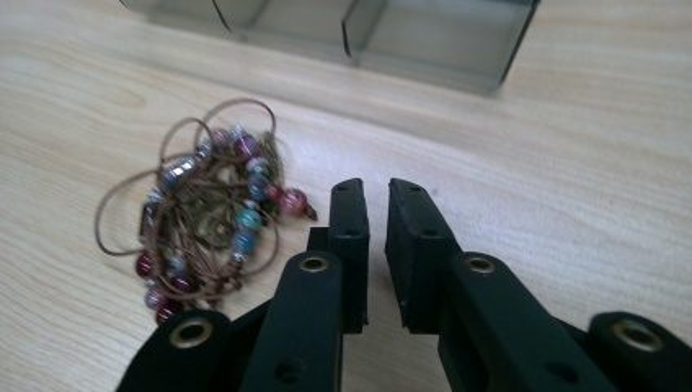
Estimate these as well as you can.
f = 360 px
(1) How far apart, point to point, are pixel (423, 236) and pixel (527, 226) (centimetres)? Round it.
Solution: It comes to 6 cm.
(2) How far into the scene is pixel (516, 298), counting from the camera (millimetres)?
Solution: Roughly 60 mm from the viewpoint.
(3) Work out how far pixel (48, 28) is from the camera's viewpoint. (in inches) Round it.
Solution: I'd estimate 8 in.
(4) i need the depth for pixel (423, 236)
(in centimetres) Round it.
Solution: Depth: 7 cm.
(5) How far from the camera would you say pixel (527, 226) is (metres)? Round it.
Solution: Maybe 0.12 m.
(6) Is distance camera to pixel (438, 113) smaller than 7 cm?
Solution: No.
